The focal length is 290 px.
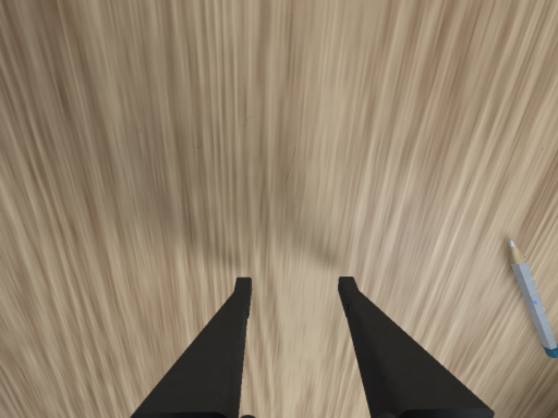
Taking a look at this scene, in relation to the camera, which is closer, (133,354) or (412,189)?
(412,189)

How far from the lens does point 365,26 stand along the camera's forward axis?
112 mm

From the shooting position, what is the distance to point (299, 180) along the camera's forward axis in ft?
0.45

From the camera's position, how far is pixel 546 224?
0.15 m

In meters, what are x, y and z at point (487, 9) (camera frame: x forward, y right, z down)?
(0.110, 0.078, -0.075)

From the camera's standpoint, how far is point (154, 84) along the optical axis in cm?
12.0

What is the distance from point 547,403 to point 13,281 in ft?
1.20

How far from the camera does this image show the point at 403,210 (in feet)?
0.48

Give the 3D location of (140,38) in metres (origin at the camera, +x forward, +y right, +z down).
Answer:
(0.112, -0.053, -0.066)

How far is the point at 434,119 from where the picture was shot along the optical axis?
127 millimetres

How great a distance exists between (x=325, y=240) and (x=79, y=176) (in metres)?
0.12

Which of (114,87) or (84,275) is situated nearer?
(114,87)

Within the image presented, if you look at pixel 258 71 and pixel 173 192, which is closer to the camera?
pixel 258 71

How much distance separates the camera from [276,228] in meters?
0.15

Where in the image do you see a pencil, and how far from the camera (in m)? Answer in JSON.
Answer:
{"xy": [533, 300], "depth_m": 0.164}

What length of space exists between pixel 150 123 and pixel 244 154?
0.04 metres

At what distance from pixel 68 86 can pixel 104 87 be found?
14 mm

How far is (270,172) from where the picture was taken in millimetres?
136
